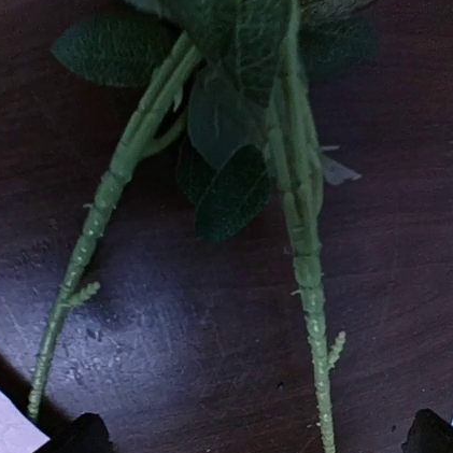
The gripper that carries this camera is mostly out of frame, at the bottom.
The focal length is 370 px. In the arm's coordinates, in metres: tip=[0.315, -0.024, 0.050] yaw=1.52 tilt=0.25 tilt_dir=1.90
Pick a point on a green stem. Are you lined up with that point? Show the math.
Green stem: at (183, 59)
Spot straight below the gripper: (230, 356)
Offset right in the picture ≈ -0.011 m
Offset up in the picture ≈ 0.099 m
Picture right, in the arm's axes = (cos(yaw), sin(yaw)) = (cos(1.52), sin(1.52)) = (0.051, 0.999)
Picture up, in the arm's axes = (-sin(yaw), cos(yaw)) = (-0.999, 0.051)
Move = offset right · picture right + offset up · picture up = -0.011 · (0.051, 0.999) + 0.099 · (-0.999, 0.051) = (-0.099, -0.006) m
Goal = tip + move = (0.315, -0.024) + (-0.099, -0.006) = (0.216, -0.030) m
Distance to move = √((-0.099)² + (-0.006)²) = 0.099 m
Lined up (within 0.02 m)? 0.099 ≥ 0.02, so no
